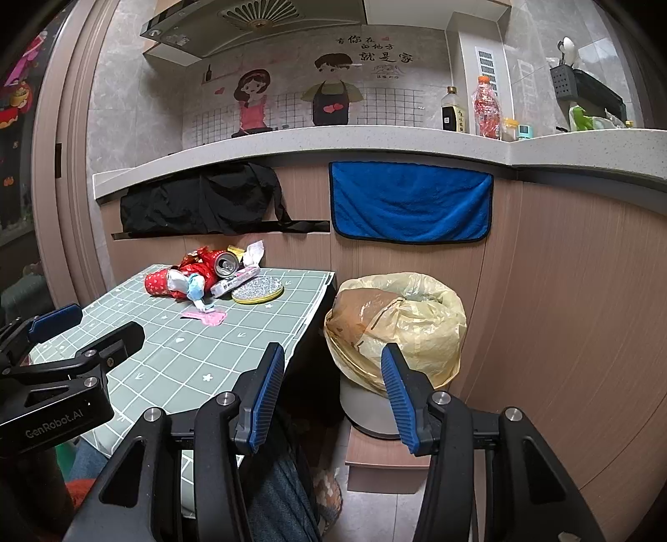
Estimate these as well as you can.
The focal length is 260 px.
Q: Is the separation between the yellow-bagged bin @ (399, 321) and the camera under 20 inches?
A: Yes
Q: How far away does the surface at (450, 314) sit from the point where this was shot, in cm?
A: Roughly 37 centimeters
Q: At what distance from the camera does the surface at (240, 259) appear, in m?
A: Roughly 0.61 meters
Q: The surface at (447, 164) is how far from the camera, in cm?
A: Roughly 47 centimeters
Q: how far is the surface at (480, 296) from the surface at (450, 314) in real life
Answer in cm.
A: Roughly 26 centimeters
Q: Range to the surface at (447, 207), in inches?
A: Roughly 19 inches
